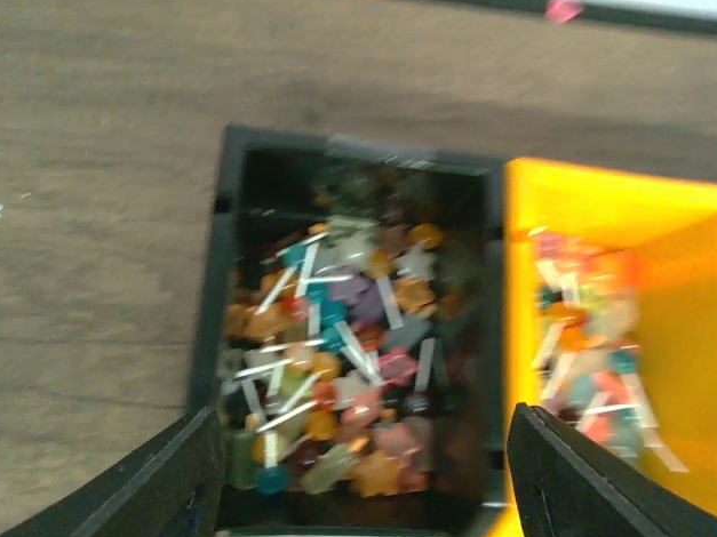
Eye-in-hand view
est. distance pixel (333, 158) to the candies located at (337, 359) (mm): 105
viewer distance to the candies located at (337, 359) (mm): 234
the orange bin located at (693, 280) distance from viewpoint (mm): 220
